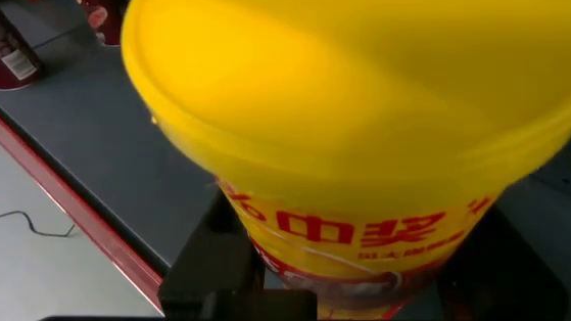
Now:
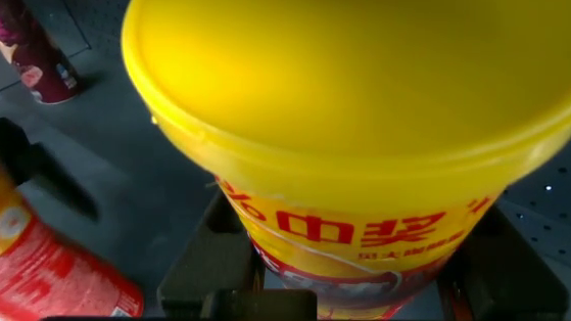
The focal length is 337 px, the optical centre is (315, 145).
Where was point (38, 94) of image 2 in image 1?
[102, 36]
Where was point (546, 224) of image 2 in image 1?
out of view
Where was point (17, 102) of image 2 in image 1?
[83, 44]
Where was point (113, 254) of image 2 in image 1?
[177, 179]
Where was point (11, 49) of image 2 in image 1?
out of view
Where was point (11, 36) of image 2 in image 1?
out of view
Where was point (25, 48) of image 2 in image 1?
out of view
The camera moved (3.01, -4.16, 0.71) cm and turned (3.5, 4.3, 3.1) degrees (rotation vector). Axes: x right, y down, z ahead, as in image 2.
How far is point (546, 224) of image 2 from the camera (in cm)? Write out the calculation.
Same point in image 1: out of view, so can't triangulate
Depth by eye ≈ 30.7 cm
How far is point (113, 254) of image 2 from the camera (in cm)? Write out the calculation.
Same point in image 1: (177, 179)
Lens distortion: small
Corrected for the turn = (177, 179) rotated by (-3.5, -4.3, -3.1) degrees = (148, 210)
Shift in y = 210 - 254 = -44 px
Pixels from centre = 210 - 145 = 65 px
Depth = (focal length · move down - pixels from centre · move ahead) / shift = (337 · (-4.16) - 65 · 0.71) / (-44) = (-1401.92 - 46.15) / (-44) = -1448.07 / (-44) = 32.9 cm
